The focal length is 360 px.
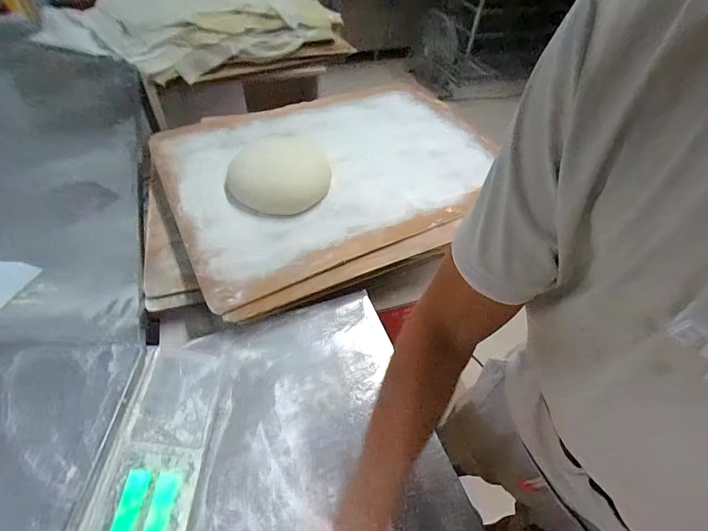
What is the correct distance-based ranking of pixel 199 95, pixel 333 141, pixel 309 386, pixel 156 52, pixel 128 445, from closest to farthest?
pixel 128 445
pixel 309 386
pixel 333 141
pixel 156 52
pixel 199 95

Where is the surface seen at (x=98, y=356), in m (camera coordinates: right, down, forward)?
(-0.342, 0.122, 0.483)

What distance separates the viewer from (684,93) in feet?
0.581

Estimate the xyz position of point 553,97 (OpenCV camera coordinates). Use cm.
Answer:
(12.6, -10.6, 22.8)

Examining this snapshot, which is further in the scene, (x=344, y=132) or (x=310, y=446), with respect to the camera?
(x=344, y=132)

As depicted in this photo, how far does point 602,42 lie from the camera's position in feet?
0.648

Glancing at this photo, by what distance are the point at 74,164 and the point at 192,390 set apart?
82.0cm

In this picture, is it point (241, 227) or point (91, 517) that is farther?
point (241, 227)

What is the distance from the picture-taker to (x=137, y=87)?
146.9cm

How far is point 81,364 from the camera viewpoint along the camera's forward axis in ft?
1.564

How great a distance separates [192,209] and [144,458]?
48.4cm

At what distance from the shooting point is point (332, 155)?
2.989ft

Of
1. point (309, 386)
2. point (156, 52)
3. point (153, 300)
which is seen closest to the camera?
point (309, 386)

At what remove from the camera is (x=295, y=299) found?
2.149 ft

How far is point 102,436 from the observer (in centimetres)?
42.2

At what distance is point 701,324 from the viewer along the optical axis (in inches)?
7.61

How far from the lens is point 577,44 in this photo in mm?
207

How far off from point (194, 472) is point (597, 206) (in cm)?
53.0

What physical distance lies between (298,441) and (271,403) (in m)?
0.073

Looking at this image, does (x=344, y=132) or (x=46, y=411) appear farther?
(x=344, y=132)

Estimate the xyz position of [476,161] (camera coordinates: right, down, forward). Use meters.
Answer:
(0.321, -0.272, 0.943)

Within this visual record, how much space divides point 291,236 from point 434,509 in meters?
0.521

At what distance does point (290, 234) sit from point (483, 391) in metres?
0.468
